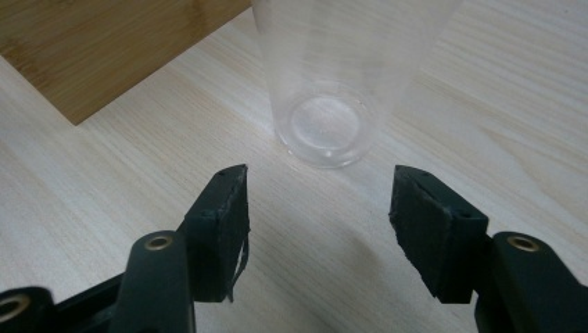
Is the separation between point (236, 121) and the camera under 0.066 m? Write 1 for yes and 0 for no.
0
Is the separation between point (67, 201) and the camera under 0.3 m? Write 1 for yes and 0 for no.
1
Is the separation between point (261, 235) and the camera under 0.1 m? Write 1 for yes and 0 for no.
0
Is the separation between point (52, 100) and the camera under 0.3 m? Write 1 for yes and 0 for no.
1
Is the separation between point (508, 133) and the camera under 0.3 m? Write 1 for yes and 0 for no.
1
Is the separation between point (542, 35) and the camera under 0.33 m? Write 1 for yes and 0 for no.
1
